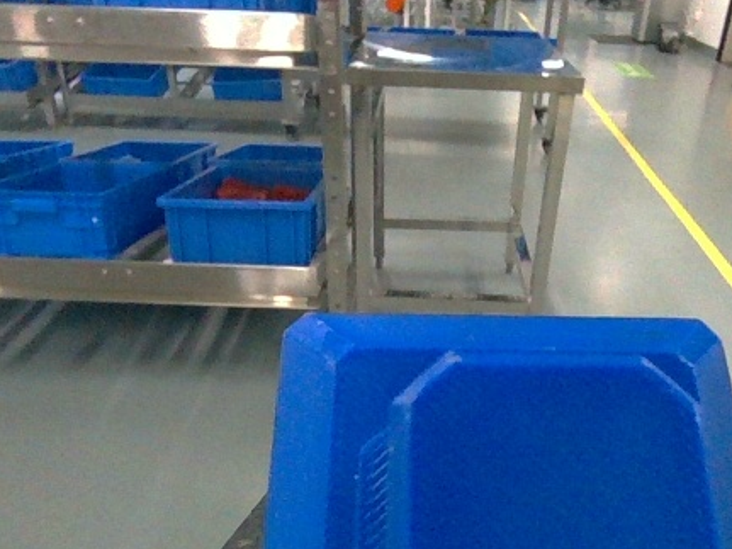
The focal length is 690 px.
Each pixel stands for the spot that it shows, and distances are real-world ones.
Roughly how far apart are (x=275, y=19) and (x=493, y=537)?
142.2 centimetres

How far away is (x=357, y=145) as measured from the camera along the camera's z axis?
1678 millimetres

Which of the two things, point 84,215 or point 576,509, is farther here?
point 84,215

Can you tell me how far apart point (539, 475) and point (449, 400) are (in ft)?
0.037

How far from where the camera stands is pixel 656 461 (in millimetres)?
61

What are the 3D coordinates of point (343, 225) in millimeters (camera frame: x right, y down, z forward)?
(-51, -118, 1708)

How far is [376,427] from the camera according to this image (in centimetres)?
6.5

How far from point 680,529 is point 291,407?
0.125 feet

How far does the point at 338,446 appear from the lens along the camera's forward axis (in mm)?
64

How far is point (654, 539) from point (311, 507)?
32 millimetres

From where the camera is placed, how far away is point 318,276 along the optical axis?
164.5cm

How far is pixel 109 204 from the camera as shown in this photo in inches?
66.75

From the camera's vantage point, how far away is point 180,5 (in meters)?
1.397

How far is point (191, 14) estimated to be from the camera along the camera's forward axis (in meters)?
1.384

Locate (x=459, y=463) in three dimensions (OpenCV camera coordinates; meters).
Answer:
(0.008, 0.017, 0.061)

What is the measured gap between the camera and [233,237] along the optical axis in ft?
5.379

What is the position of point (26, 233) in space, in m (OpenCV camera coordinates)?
(-0.802, -0.093, 1.710)

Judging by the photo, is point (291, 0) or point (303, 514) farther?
point (291, 0)

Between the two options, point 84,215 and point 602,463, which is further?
point 84,215

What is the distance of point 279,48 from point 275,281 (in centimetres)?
51.9

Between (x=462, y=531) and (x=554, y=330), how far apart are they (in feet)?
0.071
